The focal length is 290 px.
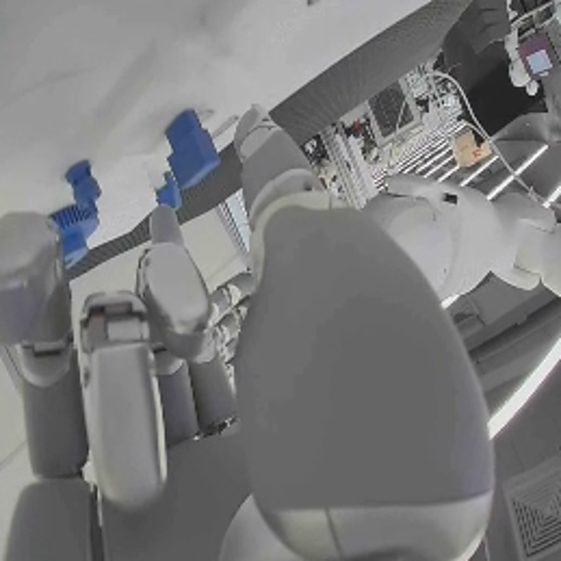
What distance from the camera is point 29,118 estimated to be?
67mm

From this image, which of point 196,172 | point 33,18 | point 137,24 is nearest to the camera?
point 33,18

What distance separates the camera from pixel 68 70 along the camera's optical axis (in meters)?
0.06

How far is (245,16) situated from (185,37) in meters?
0.03

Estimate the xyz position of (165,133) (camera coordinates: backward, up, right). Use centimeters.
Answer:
(-14.8, 6.6, -6.4)

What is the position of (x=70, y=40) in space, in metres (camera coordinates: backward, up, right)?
(-0.055, 0.052, -0.055)

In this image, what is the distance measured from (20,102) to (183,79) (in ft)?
0.23

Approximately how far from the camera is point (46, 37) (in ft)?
0.16

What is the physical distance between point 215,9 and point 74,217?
0.439 ft

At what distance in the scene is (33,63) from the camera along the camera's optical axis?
5.1 cm

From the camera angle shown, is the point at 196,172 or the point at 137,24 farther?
the point at 196,172

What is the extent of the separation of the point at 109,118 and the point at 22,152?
0.126ft

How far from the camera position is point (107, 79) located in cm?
8.0

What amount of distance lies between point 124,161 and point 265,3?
0.11 m

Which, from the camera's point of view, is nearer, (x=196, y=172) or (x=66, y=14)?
(x=66, y=14)

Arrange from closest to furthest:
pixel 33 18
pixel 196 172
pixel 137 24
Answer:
pixel 33 18 → pixel 137 24 → pixel 196 172

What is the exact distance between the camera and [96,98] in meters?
0.09

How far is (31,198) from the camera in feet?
0.35

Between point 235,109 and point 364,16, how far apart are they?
3.90 inches

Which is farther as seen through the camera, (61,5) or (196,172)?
(196,172)

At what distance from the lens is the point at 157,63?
92 mm

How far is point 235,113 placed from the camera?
19.5 centimetres

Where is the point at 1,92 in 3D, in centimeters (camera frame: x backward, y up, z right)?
(-4.9, 4.0, -7.5)
